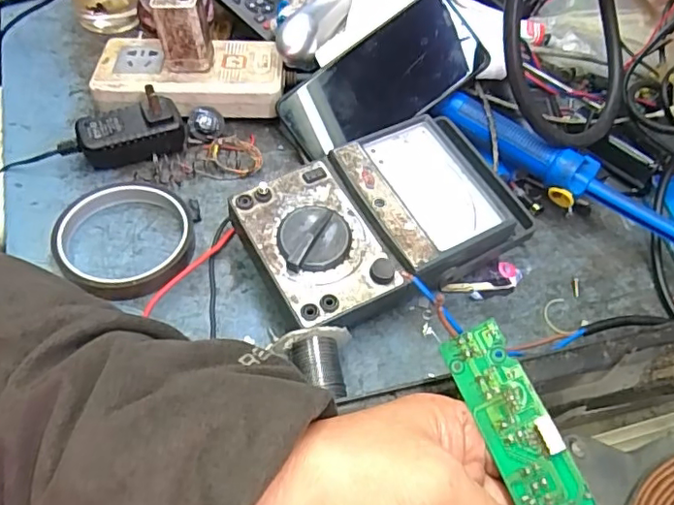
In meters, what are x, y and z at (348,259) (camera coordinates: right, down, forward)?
(0.008, 0.004, 0.361)

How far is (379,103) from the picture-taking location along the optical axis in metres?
0.447

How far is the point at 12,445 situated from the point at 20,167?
0.263 meters

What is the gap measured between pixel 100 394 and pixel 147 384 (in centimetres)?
1.8

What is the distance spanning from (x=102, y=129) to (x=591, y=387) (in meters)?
0.379

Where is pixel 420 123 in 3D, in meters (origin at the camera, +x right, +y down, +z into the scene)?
(0.063, -0.097, 0.424)

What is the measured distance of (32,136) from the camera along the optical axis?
0.464 metres

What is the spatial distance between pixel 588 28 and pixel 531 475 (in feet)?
1.607

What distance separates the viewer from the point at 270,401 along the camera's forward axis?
0.227 m

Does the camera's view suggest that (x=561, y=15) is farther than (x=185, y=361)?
Yes

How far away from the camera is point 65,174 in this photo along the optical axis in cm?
43.7

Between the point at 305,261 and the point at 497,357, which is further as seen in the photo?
the point at 305,261

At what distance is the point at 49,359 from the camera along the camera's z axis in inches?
9.95

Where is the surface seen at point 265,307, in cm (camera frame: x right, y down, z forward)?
(-4.7, 3.6, 38.3)

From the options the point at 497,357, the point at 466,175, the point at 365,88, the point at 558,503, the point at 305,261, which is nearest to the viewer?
the point at 558,503

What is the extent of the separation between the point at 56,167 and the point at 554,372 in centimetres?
37.5

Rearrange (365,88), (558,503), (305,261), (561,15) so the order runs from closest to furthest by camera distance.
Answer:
(558,503)
(305,261)
(365,88)
(561,15)

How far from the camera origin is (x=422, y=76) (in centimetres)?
44.4

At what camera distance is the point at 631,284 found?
0.414m

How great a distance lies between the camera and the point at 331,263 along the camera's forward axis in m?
0.356

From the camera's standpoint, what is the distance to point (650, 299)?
0.407 metres

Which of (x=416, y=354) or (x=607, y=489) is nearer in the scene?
(x=607, y=489)

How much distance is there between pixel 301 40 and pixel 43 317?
0.289 meters
